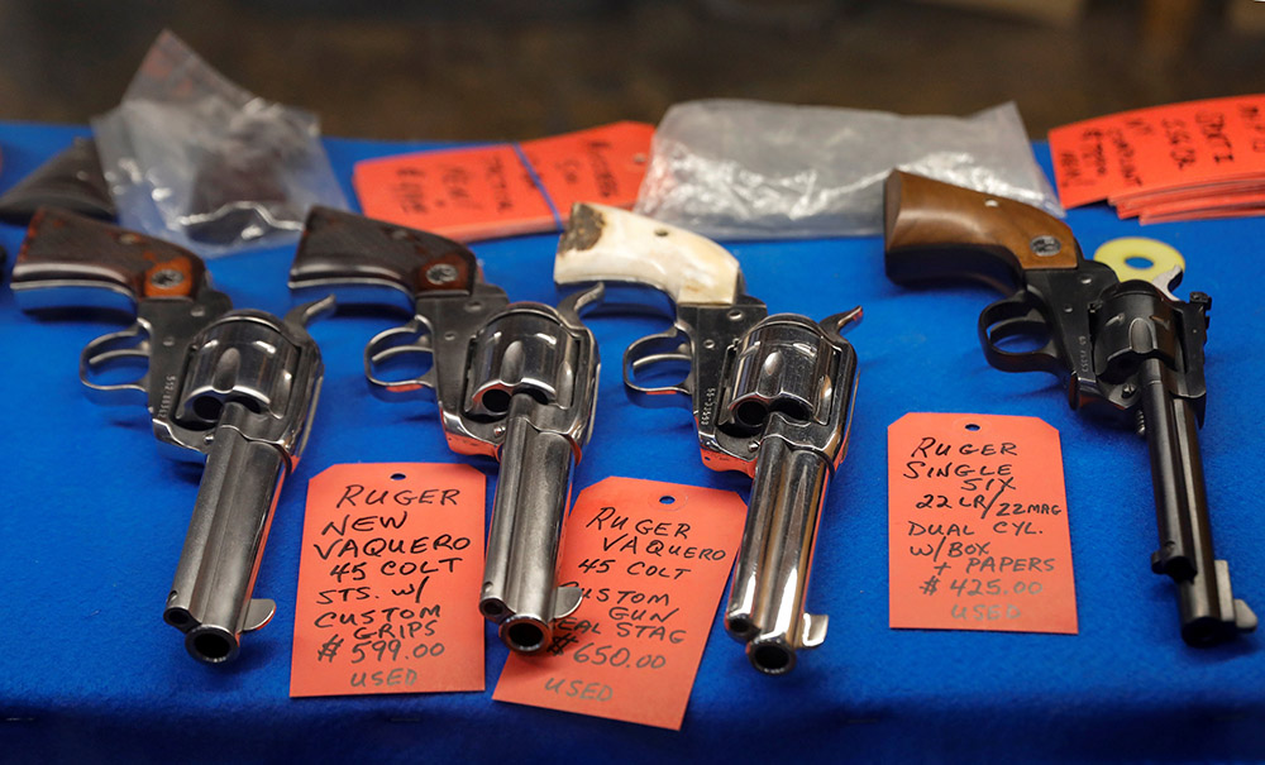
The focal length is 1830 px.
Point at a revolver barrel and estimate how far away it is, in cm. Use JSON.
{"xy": [1187, 517], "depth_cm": 63.9}
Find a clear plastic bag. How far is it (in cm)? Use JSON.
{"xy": [820, 165], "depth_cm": 85.6}
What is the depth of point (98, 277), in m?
0.786
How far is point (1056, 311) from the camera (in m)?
0.731
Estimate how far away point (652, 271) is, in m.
0.762
